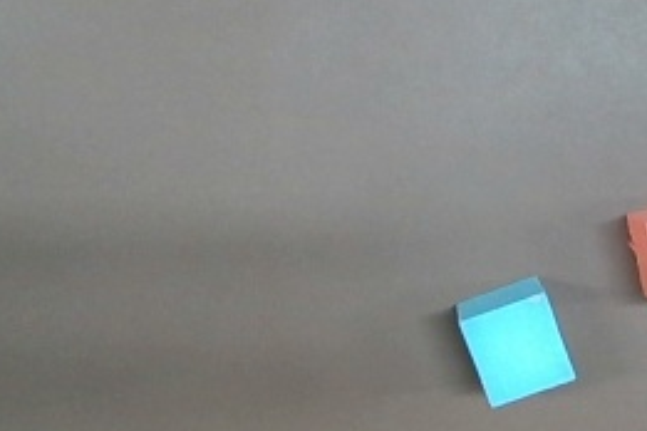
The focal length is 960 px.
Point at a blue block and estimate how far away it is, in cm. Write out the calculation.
Location: (514, 340)
Edge pixels: (496, 290), (533, 392)
Apparent span = √((533 − 496)² + (392 − 290)²) = 109 px
Real span ≈ 7.1 cm
Distance = focal length × real span ÷ apparent span = 960 × 7.1 ÷ 109 = 62.5 cm
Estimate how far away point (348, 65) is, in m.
0.638
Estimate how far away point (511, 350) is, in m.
0.613
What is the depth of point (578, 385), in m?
0.674
